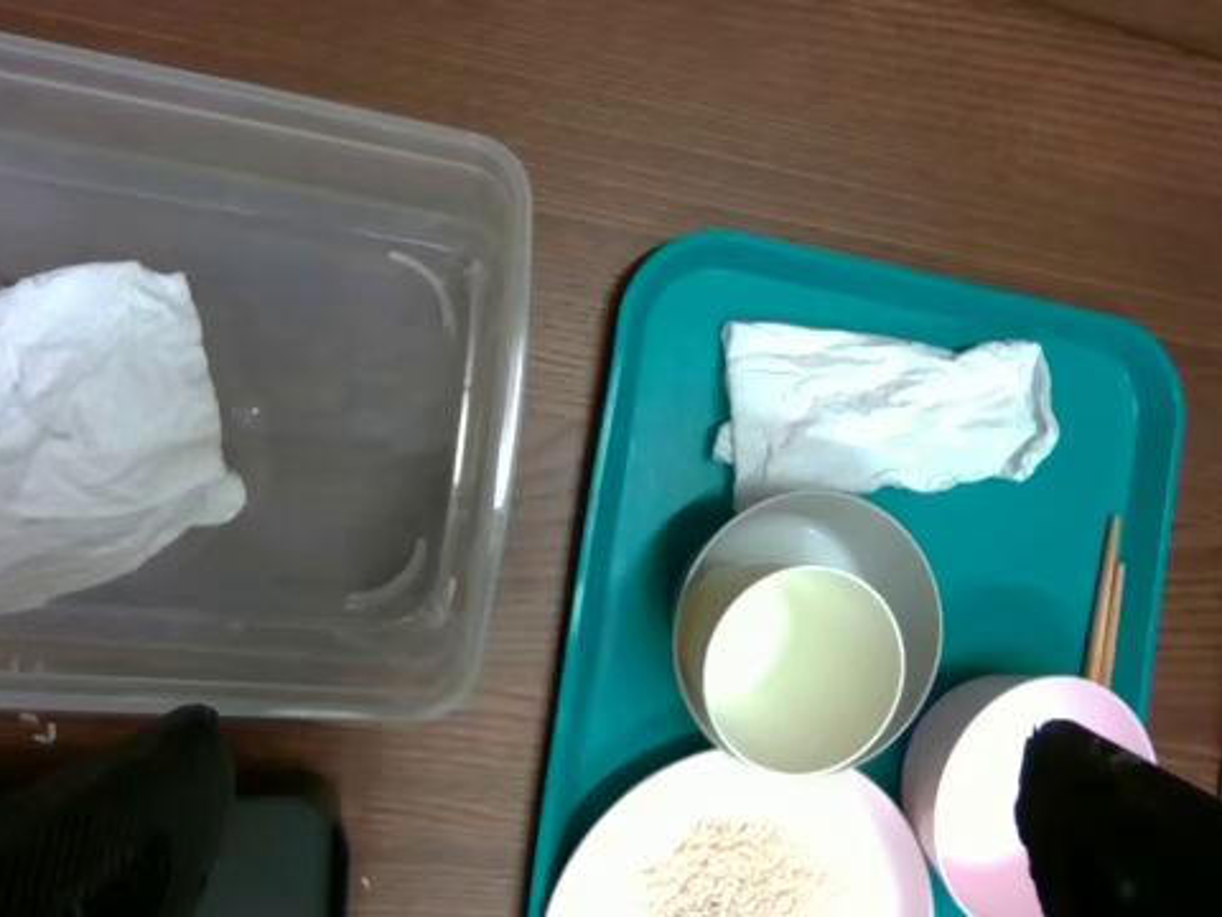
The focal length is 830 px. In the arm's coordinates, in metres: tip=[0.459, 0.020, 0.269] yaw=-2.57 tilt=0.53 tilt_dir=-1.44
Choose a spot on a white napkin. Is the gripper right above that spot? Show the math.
White napkin: at (866, 411)
Going straight down, the gripper lands at: (495, 578)
Error right in the image ≈ 0.179 m
Error up in the image ≈ 0.063 m
Image right, in the arm's axes = (cos(yaw), sin(yaw)) = (cos(-2.57), sin(-2.57)) = (-0.841, -0.541)
Image up, in the arm's axes = (-sin(yaw), cos(yaw)) = (0.541, -0.841)
Move = error right * image right + error up * image up = 0.179 * (-0.841, -0.541) + 0.063 * (0.541, -0.841) = (-0.116, -0.150) m
New position = tip + move = (0.459, 0.020) + (-0.116, -0.150) = (0.343, -0.130) m
Length of the move = sqrt((-0.116)^2 + (-0.150)^2) = 0.190 m
Lined up (within 0.02 m)? 0.190 >= 0.02, so no
